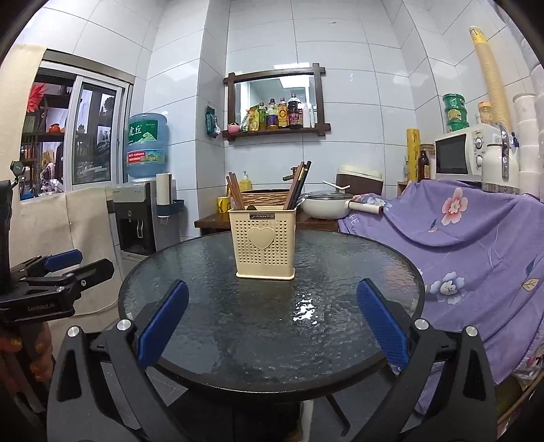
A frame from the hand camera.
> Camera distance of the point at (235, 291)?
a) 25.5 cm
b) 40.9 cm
b
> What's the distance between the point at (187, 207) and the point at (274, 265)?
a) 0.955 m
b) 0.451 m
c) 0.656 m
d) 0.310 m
a
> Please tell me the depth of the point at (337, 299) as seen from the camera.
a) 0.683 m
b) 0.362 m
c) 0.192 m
b
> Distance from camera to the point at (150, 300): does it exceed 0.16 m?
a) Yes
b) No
a
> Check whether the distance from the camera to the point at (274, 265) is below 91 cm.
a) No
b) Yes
b
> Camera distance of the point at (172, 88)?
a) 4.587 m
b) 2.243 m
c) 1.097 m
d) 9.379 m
c
